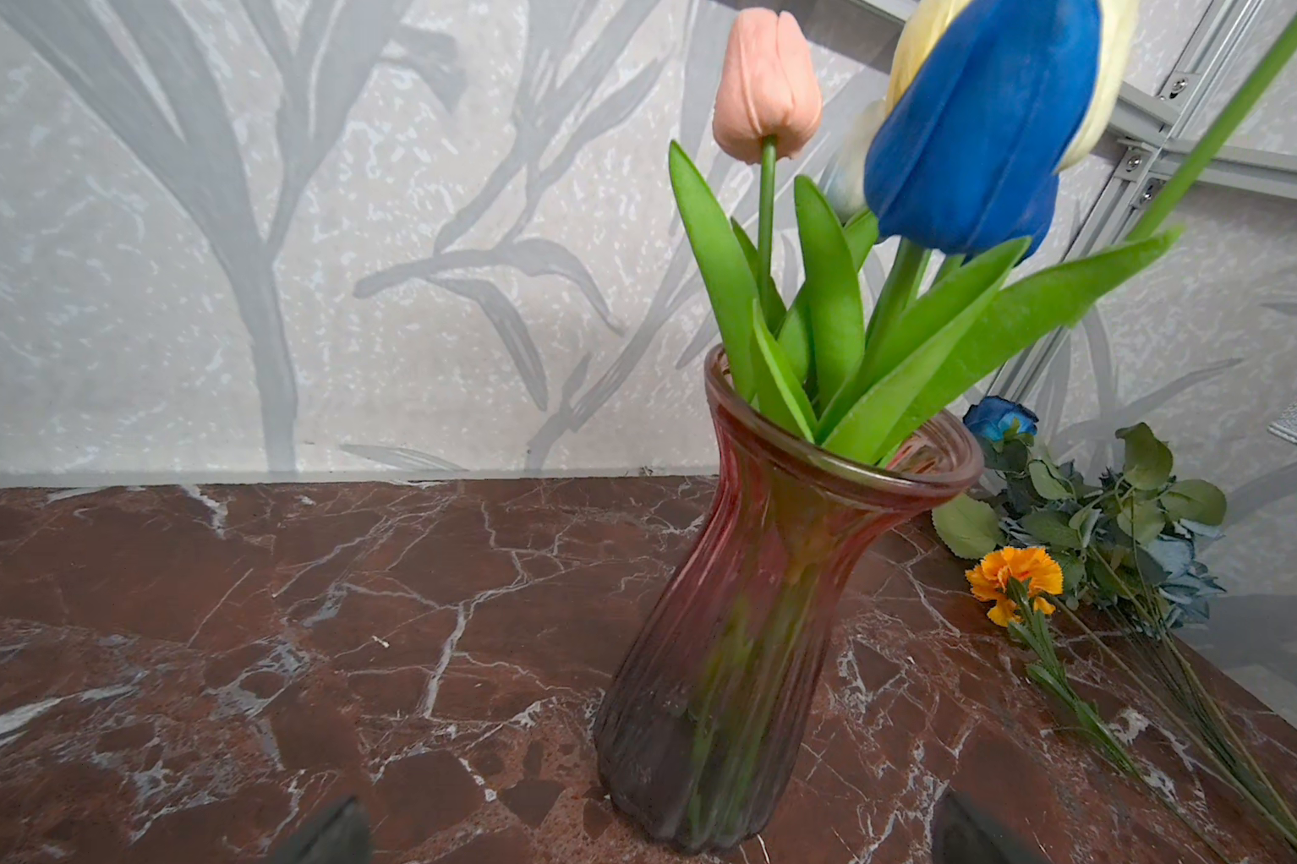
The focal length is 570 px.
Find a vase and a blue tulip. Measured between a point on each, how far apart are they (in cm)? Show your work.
Vase: pixel (705, 709), depth ≈ 24.3 cm
Blue tulip: pixel (976, 139), depth ≈ 10.2 cm
Difference in the image plane ≈ 14.7 cm
Depth difference = 24.3 - 10.2 = 14.1 cm
Straight-line distance = √(difference in the image plane² + depth difference²) = √(14.7² + 14.1²) = 20.4 cm
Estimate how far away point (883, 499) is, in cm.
16.8
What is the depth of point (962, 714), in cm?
40.7
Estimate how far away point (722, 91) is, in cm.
18.3
